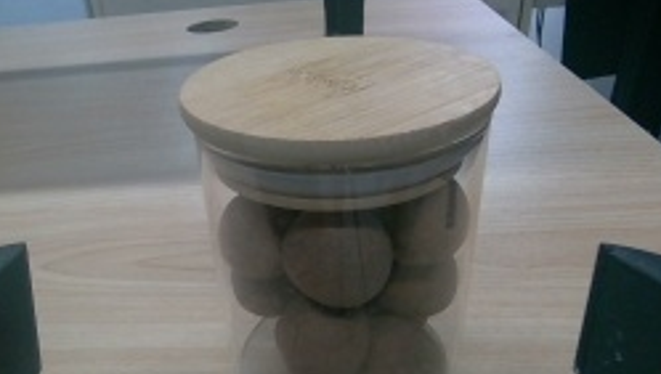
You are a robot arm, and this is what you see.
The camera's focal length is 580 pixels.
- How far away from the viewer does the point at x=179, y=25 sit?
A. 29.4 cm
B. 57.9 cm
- B.
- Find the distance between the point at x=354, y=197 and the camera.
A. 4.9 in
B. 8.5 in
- A.
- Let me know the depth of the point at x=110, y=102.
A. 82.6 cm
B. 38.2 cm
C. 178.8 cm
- B.
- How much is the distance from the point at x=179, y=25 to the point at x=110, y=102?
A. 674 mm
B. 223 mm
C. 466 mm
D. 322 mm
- B.
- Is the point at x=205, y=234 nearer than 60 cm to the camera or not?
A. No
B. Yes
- B.
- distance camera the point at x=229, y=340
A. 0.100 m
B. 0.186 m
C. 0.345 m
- B.
